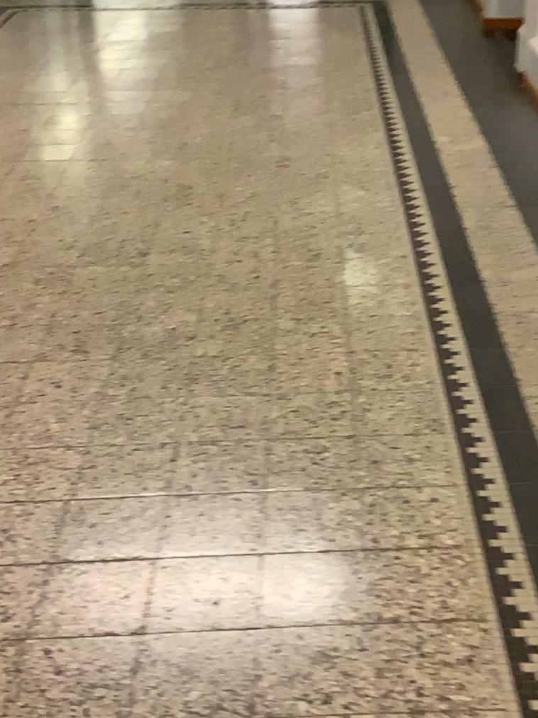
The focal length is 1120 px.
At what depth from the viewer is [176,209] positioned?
384 centimetres

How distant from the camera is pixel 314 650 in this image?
1.94 meters

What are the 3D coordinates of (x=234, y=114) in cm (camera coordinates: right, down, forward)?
(-15, -104, 477)

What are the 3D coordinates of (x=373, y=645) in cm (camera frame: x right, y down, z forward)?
(18, 49, 194)

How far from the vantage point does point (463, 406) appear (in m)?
2.62

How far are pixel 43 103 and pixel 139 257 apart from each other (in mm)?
1804

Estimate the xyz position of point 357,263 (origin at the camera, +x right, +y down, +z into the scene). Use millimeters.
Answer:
(267, -292, 3392)

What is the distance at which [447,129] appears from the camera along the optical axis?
14.7 feet

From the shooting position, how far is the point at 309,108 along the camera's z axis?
15.7 feet

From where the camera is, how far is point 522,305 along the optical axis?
10.1ft

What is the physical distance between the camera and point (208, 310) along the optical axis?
314cm

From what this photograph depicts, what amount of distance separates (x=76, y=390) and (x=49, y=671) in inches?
37.5

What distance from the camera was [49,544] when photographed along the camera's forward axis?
2231 millimetres

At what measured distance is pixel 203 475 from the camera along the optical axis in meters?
2.42
